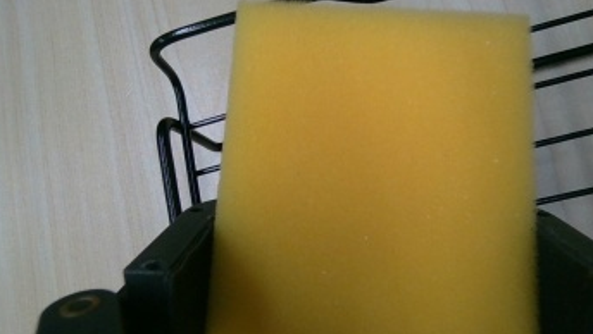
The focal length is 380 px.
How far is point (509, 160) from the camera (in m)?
0.076
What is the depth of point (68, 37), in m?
0.186
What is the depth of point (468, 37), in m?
0.079
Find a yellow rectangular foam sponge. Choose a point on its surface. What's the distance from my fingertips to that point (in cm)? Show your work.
Where the fingertips would meet: pixel (354, 214), depth ≈ 11.2 cm
Yellow rectangular foam sponge: pixel (378, 202), depth ≈ 7.4 cm
Ahead = object depth − fingertip depth = 7.4 − 11.2 = -3.8 cm
Right of the fingertips ≈ 0.2 cm
Down from the fingertips ≈ -0.5 cm
Distance = √(ahead² + right² + down²) = √((-3.8)² + 0.2² + (-0.5)²) = 3.8 cm
